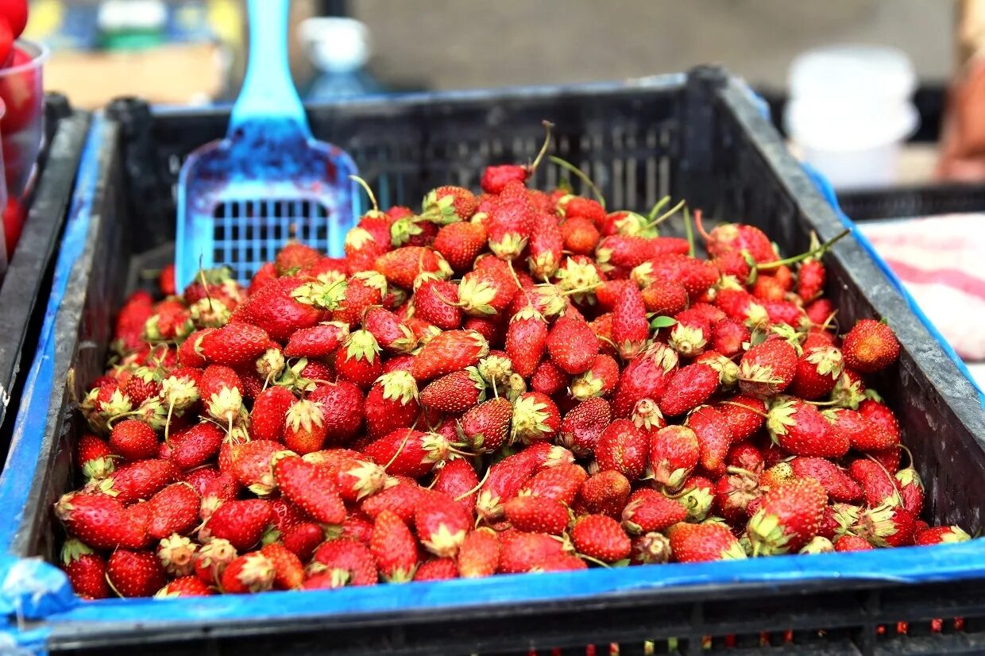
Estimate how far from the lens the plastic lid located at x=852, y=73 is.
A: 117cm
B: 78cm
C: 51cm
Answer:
A: 117cm
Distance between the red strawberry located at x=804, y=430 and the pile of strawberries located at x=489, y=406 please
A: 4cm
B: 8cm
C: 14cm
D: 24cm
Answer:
C: 14cm
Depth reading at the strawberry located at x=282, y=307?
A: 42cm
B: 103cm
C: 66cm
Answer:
C: 66cm
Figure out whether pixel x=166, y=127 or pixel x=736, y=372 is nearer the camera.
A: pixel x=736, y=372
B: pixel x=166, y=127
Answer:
A: pixel x=736, y=372
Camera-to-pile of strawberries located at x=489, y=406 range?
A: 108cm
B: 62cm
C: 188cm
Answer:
B: 62cm
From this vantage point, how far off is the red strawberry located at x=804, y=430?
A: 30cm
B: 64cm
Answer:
B: 64cm
